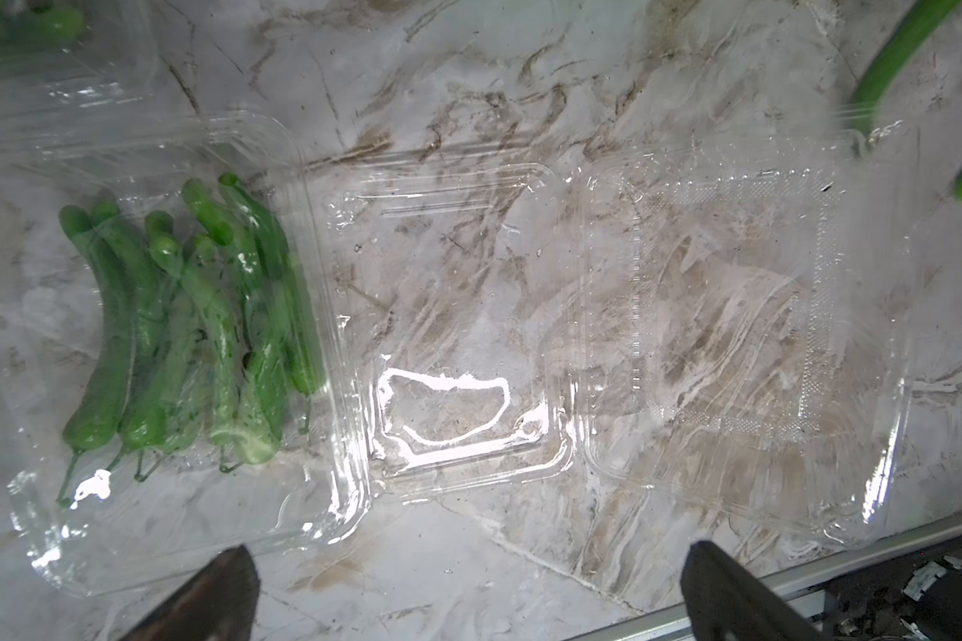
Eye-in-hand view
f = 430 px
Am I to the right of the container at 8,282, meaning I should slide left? yep
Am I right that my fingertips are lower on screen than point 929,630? Nope.
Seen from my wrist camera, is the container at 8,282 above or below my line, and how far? Roughly 0.4 in up.
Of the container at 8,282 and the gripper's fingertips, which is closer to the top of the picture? The container at 8,282 is closer to the top edge than the gripper's fingertips.
